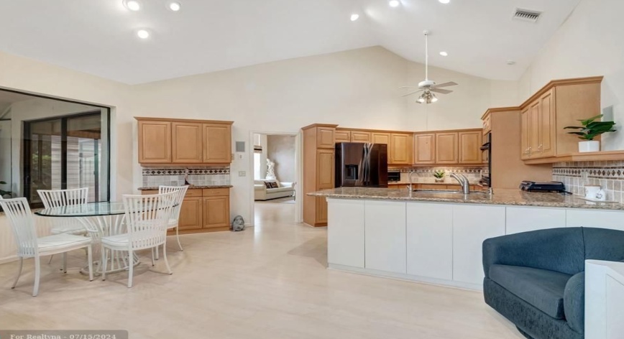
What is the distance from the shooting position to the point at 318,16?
4673 millimetres

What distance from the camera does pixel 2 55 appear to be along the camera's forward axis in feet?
11.6

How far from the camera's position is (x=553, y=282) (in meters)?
1.94

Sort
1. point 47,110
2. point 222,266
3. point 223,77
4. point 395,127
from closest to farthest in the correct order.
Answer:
1. point 222,266
2. point 47,110
3. point 223,77
4. point 395,127

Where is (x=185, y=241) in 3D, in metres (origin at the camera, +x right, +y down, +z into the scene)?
(-1.99, 1.14, 4.65)

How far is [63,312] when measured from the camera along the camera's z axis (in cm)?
238

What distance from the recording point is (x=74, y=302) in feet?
8.41

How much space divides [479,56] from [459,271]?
4.04 meters

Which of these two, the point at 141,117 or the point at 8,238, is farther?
the point at 141,117

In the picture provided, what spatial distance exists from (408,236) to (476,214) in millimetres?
657

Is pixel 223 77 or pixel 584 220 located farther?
pixel 223 77

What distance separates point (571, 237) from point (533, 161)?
6.61 ft

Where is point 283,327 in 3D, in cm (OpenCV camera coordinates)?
(-21, 116, 217)

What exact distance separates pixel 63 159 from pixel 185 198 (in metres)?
1.88

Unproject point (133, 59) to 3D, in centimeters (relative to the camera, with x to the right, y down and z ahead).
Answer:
(-263, -163, 433)

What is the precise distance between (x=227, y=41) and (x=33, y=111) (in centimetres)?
289

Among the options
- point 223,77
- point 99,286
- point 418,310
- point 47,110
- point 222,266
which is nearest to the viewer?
point 418,310

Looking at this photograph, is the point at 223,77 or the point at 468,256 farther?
the point at 223,77

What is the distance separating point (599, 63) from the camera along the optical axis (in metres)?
2.82

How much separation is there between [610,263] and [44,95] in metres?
6.05

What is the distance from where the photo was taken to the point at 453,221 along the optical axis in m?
2.86

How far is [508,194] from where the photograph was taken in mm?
3251

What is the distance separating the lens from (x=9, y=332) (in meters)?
2.10
